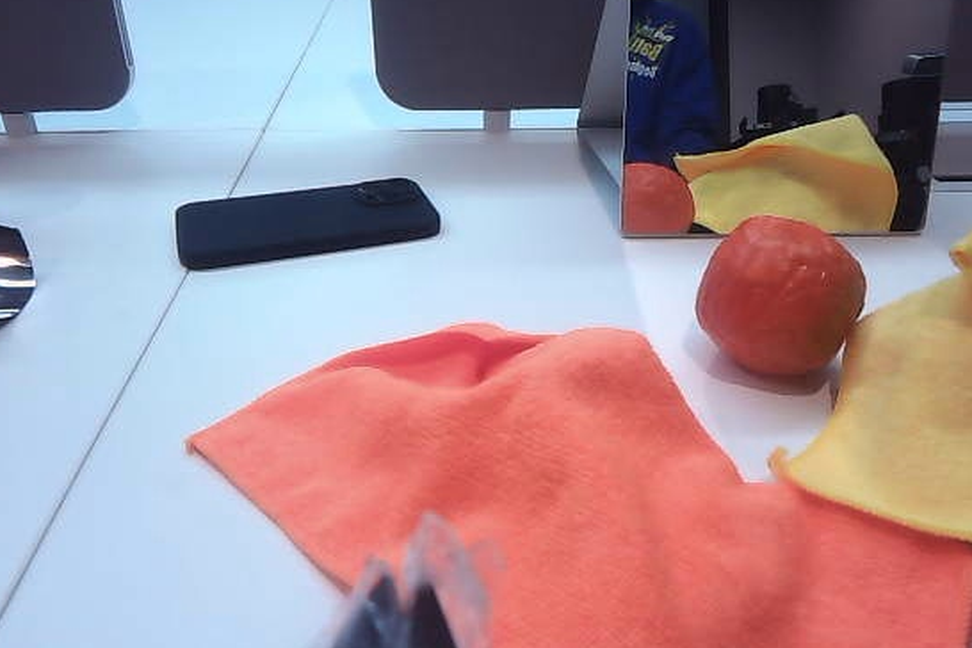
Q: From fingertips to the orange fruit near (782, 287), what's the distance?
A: 29.1 cm.
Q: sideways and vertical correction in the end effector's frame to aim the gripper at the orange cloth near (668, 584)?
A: 6.3 cm right, then 11.1 cm down.
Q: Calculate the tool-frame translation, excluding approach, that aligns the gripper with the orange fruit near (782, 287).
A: 13.7 cm right, then 8.9 cm down.
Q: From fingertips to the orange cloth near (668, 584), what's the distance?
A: 16.3 cm.
